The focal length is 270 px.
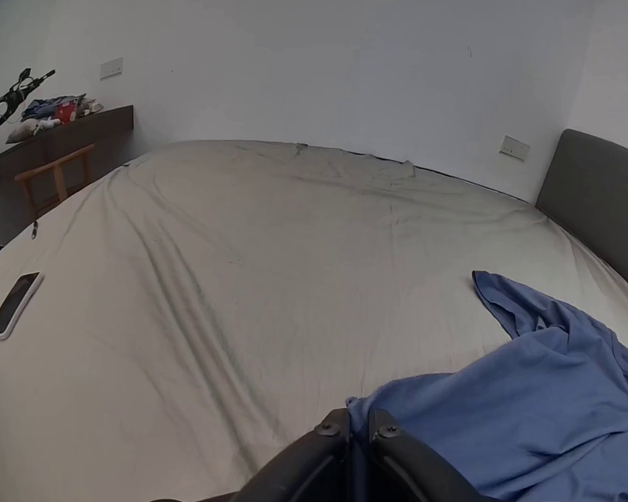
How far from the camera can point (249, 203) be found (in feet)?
1.957

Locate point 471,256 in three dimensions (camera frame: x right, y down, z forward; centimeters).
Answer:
(32.2, 0.3, 49.6)

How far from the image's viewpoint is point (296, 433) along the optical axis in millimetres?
194

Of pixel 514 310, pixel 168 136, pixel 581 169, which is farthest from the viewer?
pixel 168 136

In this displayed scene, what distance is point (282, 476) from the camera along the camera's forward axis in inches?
2.17

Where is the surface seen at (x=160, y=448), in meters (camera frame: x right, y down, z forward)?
(-0.141, 0.158, 0.168)

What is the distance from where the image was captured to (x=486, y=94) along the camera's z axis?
98.7 cm

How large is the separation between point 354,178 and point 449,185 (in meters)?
0.459

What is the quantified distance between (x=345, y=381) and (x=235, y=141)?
4.143ft

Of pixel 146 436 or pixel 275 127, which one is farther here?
pixel 275 127

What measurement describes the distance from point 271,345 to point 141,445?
6.66 inches

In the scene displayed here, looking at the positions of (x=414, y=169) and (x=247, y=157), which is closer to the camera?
(x=247, y=157)

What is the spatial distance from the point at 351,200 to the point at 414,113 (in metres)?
0.761

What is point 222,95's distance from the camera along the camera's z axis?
114.3 centimetres

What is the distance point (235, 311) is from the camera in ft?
1.036

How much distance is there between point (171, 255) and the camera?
0.407 m

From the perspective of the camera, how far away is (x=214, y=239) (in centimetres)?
45.6

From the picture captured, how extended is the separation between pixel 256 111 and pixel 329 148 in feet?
1.277

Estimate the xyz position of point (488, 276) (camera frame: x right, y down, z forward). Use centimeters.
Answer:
(29.7, 3.6, 39.9)

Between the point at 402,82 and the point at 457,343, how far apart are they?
1.173 meters

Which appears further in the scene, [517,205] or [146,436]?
[517,205]

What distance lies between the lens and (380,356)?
273mm

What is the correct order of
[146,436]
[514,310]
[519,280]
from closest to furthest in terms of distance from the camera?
[146,436] → [514,310] → [519,280]
